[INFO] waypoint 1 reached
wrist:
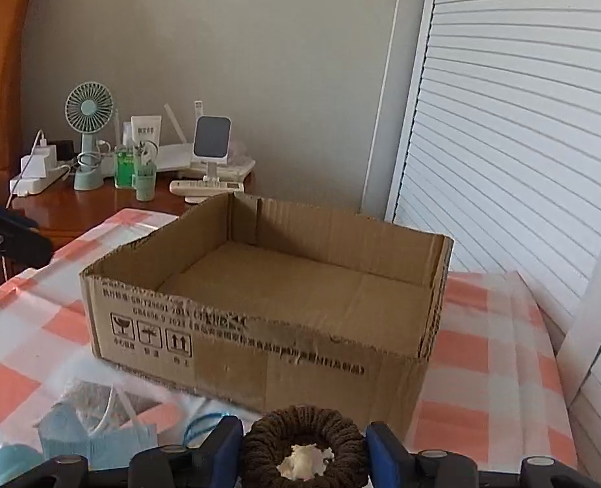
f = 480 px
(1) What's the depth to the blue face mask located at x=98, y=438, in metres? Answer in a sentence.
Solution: It's about 0.191 metres away.
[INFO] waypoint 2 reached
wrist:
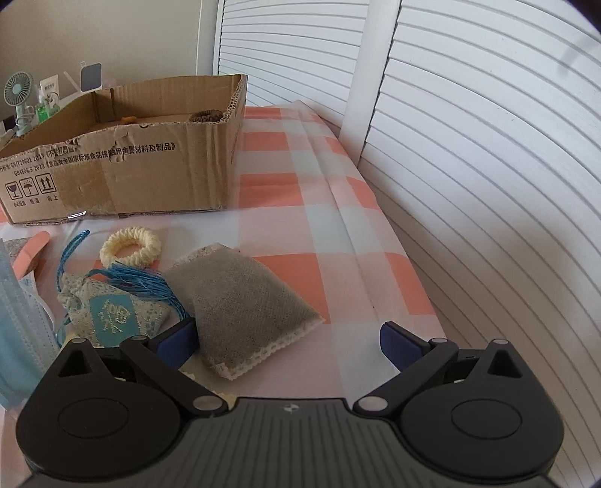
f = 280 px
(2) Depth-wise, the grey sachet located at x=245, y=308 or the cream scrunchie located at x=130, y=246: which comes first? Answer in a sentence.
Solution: I'd say the grey sachet.
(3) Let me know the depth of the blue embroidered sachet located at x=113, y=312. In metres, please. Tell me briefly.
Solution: Roughly 0.126 metres from the viewpoint.
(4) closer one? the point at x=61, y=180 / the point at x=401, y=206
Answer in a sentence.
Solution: The point at x=61, y=180 is closest.
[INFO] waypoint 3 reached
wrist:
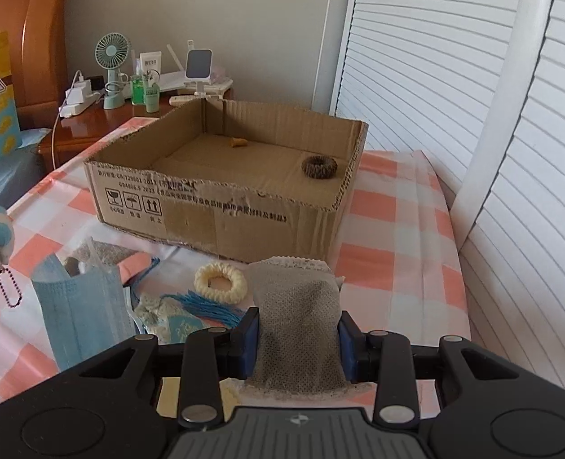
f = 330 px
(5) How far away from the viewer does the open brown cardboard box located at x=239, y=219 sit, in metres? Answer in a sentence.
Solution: The camera is 0.273 metres from the open brown cardboard box located at x=239, y=219.
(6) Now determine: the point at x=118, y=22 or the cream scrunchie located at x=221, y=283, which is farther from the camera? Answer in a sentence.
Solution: The point at x=118, y=22 is the farther one.
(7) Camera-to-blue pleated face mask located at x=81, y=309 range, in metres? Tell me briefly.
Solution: About 0.174 metres from the camera.
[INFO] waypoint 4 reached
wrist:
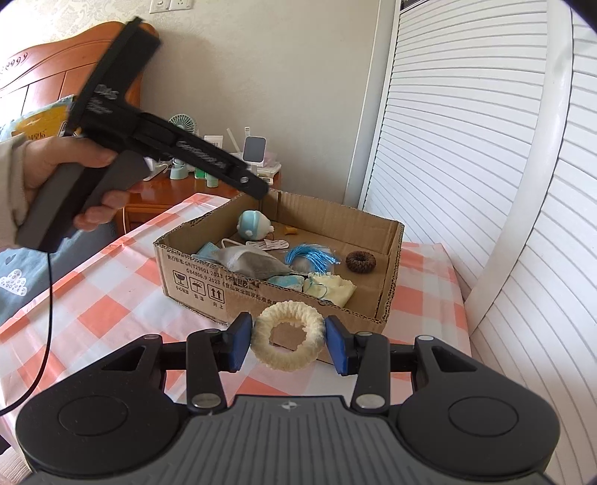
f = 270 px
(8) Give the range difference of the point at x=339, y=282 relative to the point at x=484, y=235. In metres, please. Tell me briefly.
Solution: Just about -0.059 metres.
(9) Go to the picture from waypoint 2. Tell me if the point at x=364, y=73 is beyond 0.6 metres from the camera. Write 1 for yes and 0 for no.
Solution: 0
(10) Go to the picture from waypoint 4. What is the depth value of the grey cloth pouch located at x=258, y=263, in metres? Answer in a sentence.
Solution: I'd say 0.326 metres.
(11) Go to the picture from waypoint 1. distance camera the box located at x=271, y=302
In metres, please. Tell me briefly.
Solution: Close to 0.446 metres.
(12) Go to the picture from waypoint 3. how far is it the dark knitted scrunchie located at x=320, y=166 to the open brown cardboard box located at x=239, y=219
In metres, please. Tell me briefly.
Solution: About 0.173 metres.
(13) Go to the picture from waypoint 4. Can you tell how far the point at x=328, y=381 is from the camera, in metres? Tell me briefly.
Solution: About 0.254 metres from the camera.
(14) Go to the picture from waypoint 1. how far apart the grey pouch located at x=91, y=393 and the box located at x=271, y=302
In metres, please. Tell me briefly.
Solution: roughly 0.192 metres
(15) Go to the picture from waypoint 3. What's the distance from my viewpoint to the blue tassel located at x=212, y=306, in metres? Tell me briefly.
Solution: Roughly 0.259 metres from the viewpoint.
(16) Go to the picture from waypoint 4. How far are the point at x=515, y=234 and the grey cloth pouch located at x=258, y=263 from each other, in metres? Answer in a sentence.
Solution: It comes to 0.347 metres.
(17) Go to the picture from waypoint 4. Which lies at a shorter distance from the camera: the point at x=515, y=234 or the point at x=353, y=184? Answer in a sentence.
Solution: The closer one is the point at x=515, y=234.
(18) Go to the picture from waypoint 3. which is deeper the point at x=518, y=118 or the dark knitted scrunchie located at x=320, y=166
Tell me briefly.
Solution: Looks like the dark knitted scrunchie located at x=320, y=166.
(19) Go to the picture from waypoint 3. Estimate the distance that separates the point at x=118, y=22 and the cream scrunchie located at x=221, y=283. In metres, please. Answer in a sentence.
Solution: I get 0.998 metres.
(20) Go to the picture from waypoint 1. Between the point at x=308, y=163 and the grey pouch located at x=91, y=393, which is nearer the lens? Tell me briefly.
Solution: The grey pouch located at x=91, y=393.
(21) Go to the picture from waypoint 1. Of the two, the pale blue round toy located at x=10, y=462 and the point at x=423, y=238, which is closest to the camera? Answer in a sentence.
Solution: I'd say the pale blue round toy located at x=10, y=462.
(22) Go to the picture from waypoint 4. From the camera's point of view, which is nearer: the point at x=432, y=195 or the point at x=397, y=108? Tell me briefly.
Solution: Should be the point at x=432, y=195.
